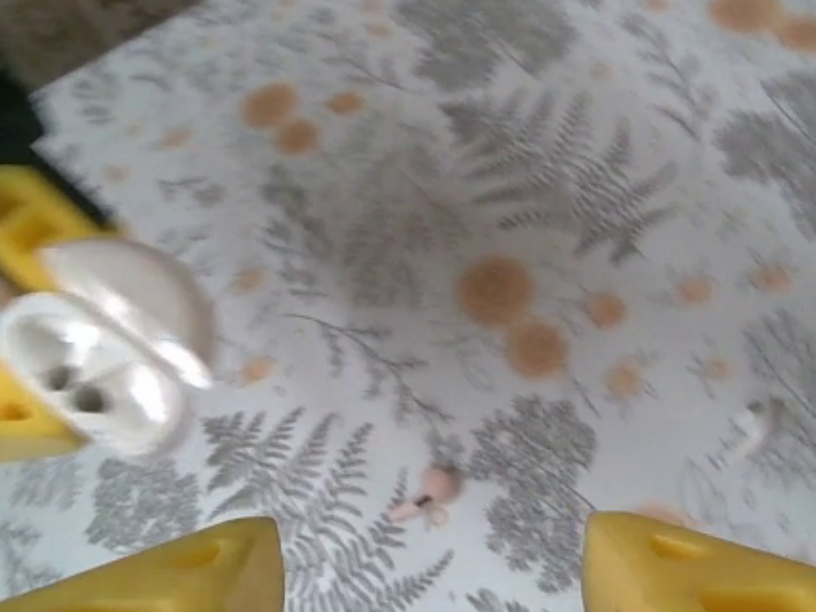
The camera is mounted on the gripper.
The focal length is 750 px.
Compared with panning right, does panning the camera left carry less or more chance of the charging case at pixel 115,347 blocking the middle of the view? More
Which side of the floral cloth at pixel 629,136 would you tap to send it toward the middle of the picture, right or left? Right
